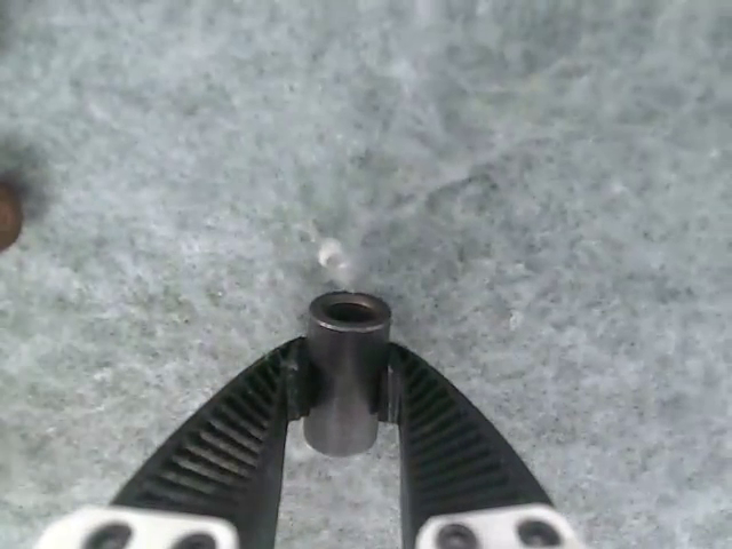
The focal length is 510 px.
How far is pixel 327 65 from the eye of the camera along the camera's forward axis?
0.103 metres

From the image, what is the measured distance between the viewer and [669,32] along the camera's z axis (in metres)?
0.099

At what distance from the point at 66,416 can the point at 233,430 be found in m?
0.067

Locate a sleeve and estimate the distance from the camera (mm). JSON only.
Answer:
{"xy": [343, 371], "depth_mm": 110}

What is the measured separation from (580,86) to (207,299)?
0.306ft

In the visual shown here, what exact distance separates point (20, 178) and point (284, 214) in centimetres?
5.8

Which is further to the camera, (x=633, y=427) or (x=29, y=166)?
(x=633, y=427)

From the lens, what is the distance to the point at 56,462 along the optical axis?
13.9 centimetres

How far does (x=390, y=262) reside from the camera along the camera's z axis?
0.117 meters

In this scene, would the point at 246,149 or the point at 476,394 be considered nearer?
the point at 246,149

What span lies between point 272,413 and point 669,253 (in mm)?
93

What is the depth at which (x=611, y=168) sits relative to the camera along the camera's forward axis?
109 mm

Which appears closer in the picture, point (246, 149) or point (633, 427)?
point (246, 149)

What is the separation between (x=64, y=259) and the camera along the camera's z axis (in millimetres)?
119

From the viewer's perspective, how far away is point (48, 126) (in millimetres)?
108

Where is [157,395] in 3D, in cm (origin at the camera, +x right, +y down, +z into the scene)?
(-5.6, 3.0, 13.1)

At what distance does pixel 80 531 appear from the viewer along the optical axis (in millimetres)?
71

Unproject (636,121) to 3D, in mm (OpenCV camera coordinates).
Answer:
(52, -31, 105)
